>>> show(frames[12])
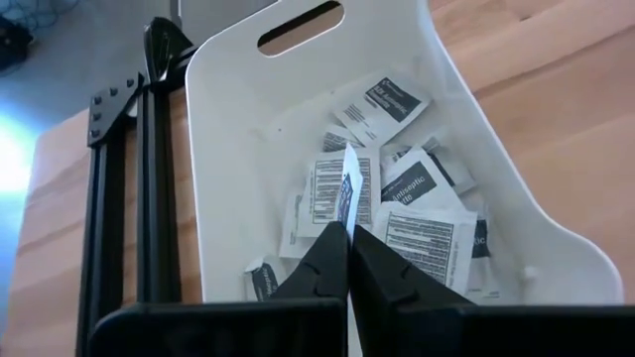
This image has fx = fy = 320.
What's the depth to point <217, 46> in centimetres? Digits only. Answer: 18.9
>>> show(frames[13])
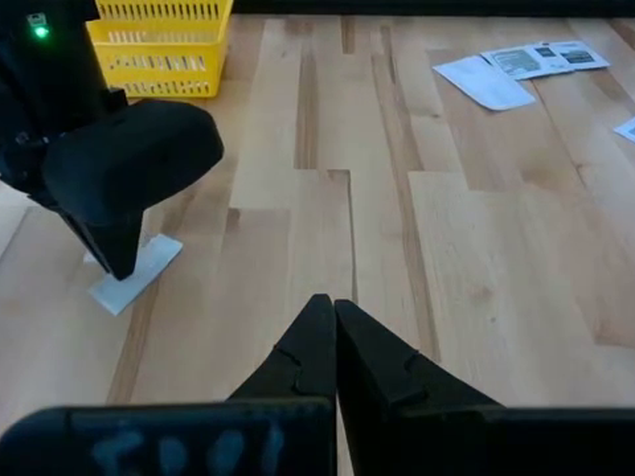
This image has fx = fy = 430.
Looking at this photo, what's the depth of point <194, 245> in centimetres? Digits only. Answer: 27.9
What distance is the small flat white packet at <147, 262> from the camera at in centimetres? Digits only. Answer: 26.8
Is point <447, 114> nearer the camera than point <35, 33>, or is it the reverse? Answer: point <35, 33>
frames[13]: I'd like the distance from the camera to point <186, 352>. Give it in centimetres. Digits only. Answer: 23.1
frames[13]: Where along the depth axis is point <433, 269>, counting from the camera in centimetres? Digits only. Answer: 27.3
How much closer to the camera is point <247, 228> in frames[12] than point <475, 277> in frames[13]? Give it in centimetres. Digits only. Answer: 9.5
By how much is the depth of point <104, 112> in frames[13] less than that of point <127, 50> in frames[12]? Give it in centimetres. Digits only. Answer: 171.0
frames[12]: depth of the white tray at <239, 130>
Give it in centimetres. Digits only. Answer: 21.9
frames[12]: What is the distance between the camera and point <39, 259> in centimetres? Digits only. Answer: 29.3
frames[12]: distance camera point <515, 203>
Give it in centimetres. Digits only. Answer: 14.1
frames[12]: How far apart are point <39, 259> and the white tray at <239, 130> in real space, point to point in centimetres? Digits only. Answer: 24.2
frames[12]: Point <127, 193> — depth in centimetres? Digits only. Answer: 28.2
